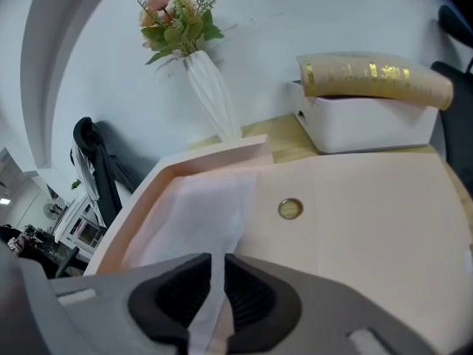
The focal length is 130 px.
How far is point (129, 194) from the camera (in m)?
0.734
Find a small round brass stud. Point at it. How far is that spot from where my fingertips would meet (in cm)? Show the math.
Where the fingertips would meet: pixel (209, 250), depth ≈ 10.7 cm
Small round brass stud: pixel (290, 209), depth ≈ 14.6 cm
Ahead = object depth - fingertip depth = 14.6 - 10.7 = 3.9 cm
Right of the fingertips ≈ 9.5 cm
Down from the fingertips ≈ -2.8 cm
Distance = sqrt(ahead^2 + right^2 + down^2) = sqrt(3.9^2 + 9.5^2 + (-2.8)^2) = 10.6 cm
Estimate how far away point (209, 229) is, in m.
0.176
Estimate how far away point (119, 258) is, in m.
0.159
